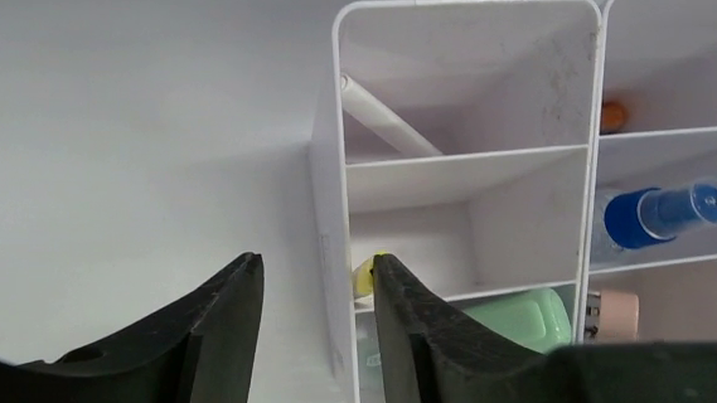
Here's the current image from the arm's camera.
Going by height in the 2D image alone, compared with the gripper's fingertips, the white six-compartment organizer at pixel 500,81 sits higher.
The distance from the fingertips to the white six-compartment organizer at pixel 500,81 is 5.2in.
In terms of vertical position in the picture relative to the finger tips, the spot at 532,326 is further down.
